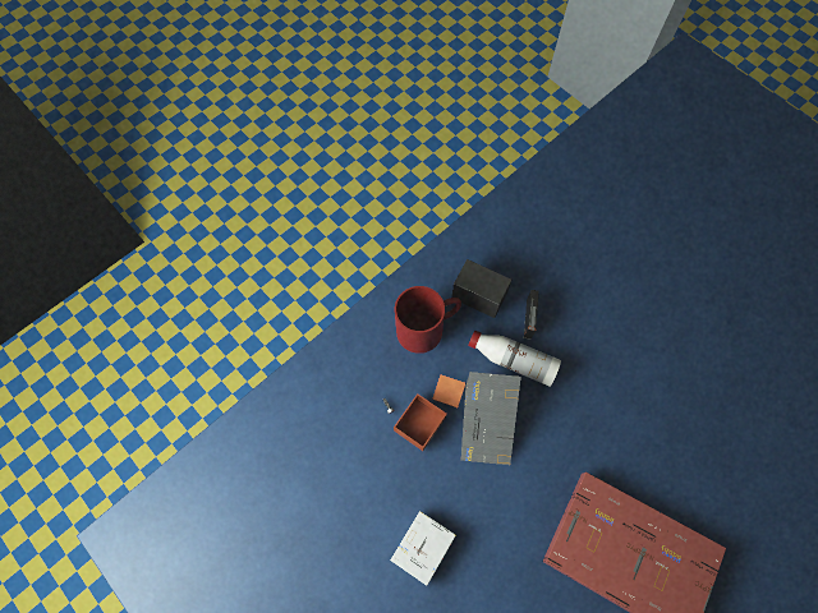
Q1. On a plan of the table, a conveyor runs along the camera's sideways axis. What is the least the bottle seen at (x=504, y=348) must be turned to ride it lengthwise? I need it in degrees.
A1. 25°

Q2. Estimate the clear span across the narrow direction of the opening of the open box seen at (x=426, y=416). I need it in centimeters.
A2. 5.5 cm

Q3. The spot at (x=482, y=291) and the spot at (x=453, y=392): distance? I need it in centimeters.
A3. 18.0 cm

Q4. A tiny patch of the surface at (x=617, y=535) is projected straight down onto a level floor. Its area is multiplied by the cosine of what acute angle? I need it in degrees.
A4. 0°

